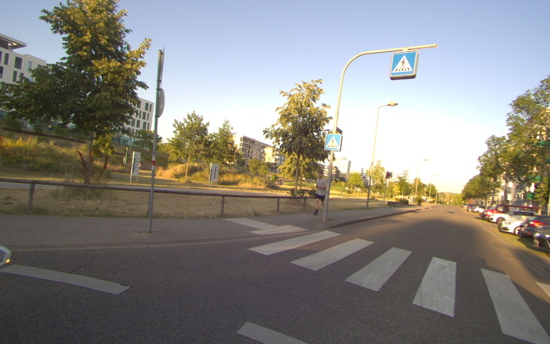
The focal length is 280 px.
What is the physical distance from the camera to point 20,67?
2866 inches

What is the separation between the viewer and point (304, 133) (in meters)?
15.2

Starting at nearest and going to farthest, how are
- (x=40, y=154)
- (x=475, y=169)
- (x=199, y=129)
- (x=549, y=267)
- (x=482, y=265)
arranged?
(x=482, y=265), (x=549, y=267), (x=40, y=154), (x=199, y=129), (x=475, y=169)

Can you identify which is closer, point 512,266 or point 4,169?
point 512,266

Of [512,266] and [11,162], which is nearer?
[512,266]

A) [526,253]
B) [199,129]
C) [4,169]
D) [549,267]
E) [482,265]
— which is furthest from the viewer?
[199,129]

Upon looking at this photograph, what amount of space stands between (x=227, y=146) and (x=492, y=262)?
32.8m

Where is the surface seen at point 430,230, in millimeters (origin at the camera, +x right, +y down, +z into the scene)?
(7602, 2408, 13928)

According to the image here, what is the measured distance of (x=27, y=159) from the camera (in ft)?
55.6

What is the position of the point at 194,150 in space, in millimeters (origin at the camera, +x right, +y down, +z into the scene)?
(-7508, -2621, 26087)

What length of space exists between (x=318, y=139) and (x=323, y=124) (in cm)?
78

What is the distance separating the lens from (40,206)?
24.9ft

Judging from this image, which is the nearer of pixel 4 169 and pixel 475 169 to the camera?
pixel 4 169

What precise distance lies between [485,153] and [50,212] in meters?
38.6

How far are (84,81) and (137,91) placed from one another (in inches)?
64.2

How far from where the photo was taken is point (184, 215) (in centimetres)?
900

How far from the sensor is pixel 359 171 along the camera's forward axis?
6541 centimetres

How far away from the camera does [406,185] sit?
66.8 meters

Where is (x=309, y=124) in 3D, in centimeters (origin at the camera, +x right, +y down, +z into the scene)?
(181, -290, 1537)

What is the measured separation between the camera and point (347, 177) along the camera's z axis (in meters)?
73.5

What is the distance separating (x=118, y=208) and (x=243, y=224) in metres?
3.85

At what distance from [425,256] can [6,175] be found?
1988cm

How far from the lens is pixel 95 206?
8157 mm
